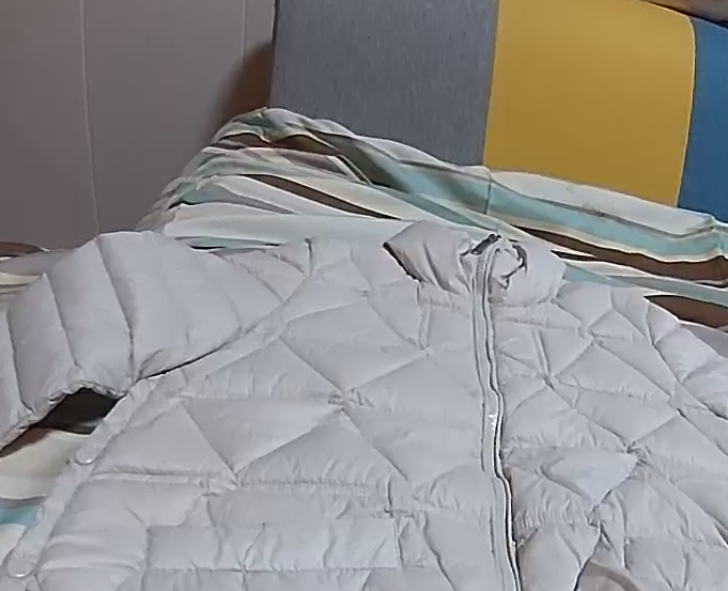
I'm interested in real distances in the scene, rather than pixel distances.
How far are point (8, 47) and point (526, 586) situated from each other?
1.681 meters

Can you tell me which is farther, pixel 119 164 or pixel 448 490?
pixel 119 164

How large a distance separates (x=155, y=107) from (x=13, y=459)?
4.080 feet

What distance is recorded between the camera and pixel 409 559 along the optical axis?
11.74 inches

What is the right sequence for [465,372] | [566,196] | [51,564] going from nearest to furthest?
[51,564] → [465,372] → [566,196]

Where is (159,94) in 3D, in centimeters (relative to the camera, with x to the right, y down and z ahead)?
(-47.3, -48.9, 145.9)

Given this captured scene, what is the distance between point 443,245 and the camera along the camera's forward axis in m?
0.598

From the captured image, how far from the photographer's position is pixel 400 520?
0.321 m

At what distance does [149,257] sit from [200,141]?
1092mm

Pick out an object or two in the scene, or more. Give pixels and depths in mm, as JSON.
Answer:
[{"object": "pale grey quilted puffer jacket", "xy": [401, 550], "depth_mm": 302}]

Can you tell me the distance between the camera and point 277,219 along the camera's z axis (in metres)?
0.778

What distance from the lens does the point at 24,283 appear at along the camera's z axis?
0.604m

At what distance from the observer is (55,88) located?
1.459 metres

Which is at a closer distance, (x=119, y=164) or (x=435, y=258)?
(x=435, y=258)

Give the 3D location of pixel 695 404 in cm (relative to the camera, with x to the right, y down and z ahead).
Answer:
(25.4, 7.4, 45.8)

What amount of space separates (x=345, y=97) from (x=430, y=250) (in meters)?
0.609

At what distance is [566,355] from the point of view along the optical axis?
508 mm

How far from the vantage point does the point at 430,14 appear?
1083mm
